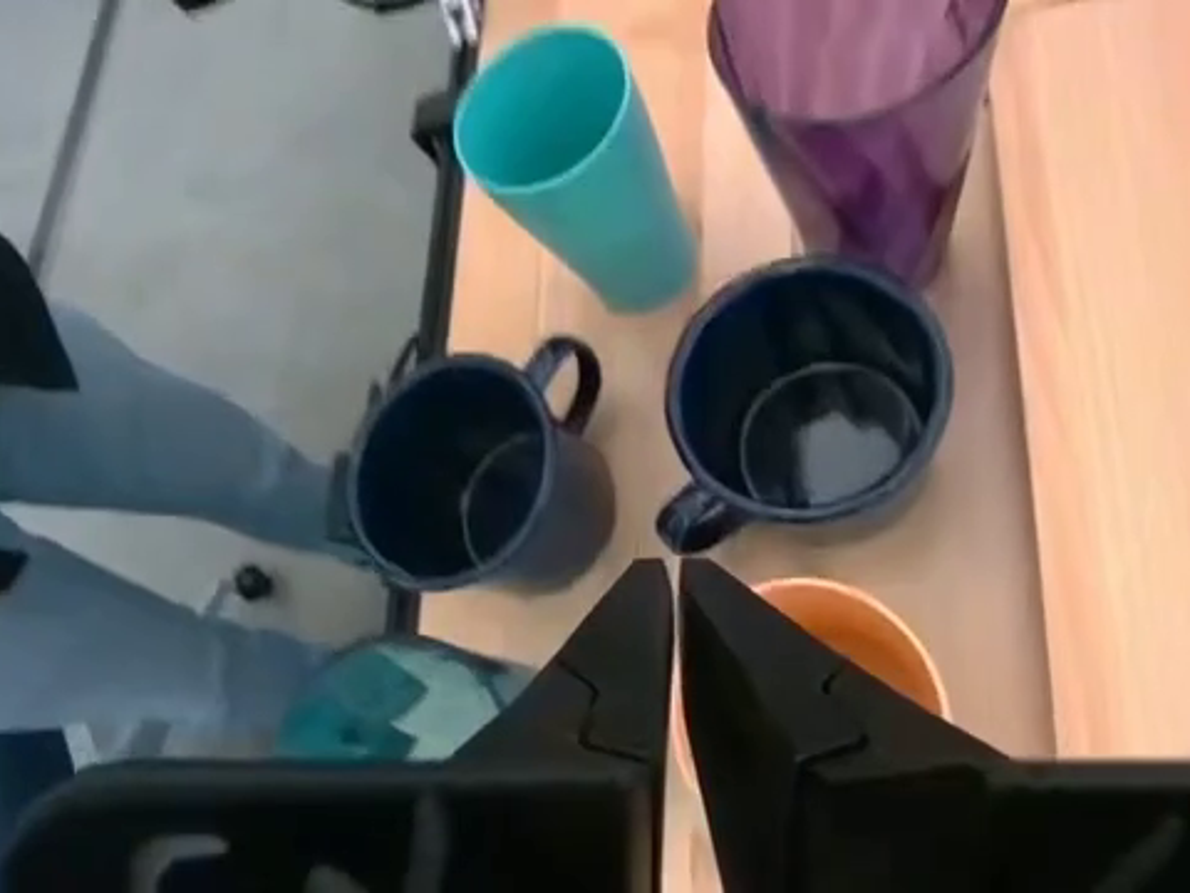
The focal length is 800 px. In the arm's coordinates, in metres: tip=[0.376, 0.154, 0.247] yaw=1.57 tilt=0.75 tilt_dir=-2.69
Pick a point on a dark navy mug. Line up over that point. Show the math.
Dark navy mug: pixel (814, 368)
Spot straight below the gripper: (854, 660)
Offset right in the image ≈ -0.010 m
Offset up in the image ≈ 0.131 m
Image right, in the arm's axes = (cos(yaw), sin(yaw)) = (cos(1.57), sin(1.57)) = (0.001, 1.000)
Image up, in the arm's axes = (-sin(yaw), cos(yaw)) = (-1.000, 0.001)
Move = offset right · image right + offset up · image up = -0.010 · (0.001, 1.000) + 0.131 · (-1.000, 0.001) = (-0.131, -0.010) m
New position = tip + move = (0.376, 0.154) + (-0.131, -0.010) = (0.245, 0.144) m
Distance to move = √((-0.131)² + (-0.010)²) = 0.131 m
Lined up before the move (within 0.02 m)? 0.131 ≥ 0.02, so no
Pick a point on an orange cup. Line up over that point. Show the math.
Orange cup: pixel (836, 611)
Spot straight below the gripper: (854, 660)
Offset right in the image ≈ 0.004 m
Offset up in the image ≈ 0.011 m
Image right, in the arm's axes = (cos(yaw), sin(yaw)) = (cos(1.57), sin(1.57)) = (0.001, 1.000)
Image up, in the arm's axes = (-sin(yaw), cos(yaw)) = (-1.000, 0.001)
Move = offset right · image right + offset up · image up = 0.004 · (0.001, 1.000) + 0.011 · (-1.000, 0.001) = (-0.011, 0.004) m
New position = tip + move = (0.376, 0.154) + (-0.011, 0.004) = (0.365, 0.158) m
Distance to move = √((-0.011)² + 0.004²) = 0.012 m
Lined up before the move (within 0.02 m)? 0.012 < 0.02, so yes
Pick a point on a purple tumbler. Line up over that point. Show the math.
Purple tumbler: pixel (851, 75)
Spot straight below the gripper: (854, 660)
Offset right in the image ≈ 0.023 m
Offset up in the image ≈ 0.209 m
Image right, in the arm's axes = (cos(yaw), sin(yaw)) = (cos(1.57), sin(1.57)) = (0.001, 1.000)
Image up, in the arm's axes = (-sin(yaw), cos(yaw)) = (-1.000, 0.001)
Move = offset right · image right + offset up · image up = 0.023 · (0.001, 1.000) + 0.209 · (-1.000, 0.001) = (-0.209, 0.023) m
New position = tip + move = (0.376, 0.154) + (-0.209, 0.023) = (0.167, 0.177) m
Distance to move = √((-0.209)² + 0.023²) = 0.210 m
Lined up before the move (within 0.02 m)? 0.210 ≥ 0.02, so no
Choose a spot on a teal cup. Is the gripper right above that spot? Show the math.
Teal cup: pixel (554, 137)
Spot straight below the gripper: (854, 660)
Offset right in the image ≈ -0.108 m
Offset up in the image ≈ 0.230 m
Image right, in the arm's axes = (cos(yaw), sin(yaw)) = (cos(1.57), sin(1.57)) = (0.001, 1.000)
Image up, in the arm's axes = (-sin(yaw), cos(yaw)) = (-1.000, 0.001)
Move = offset right · image right + offset up · image up = -0.108 · (0.001, 1.000) + 0.230 · (-1.000, 0.001) = (-0.230, -0.108) m
New position = tip + move = (0.376, 0.154) + (-0.230, -0.108) = (0.146, 0.046) m
Distance to move = √((-0.230)² + (-0.108)²) = 0.254 m
Lined up (within 0.02 m)? 0.254 ≥ 0.02, so no
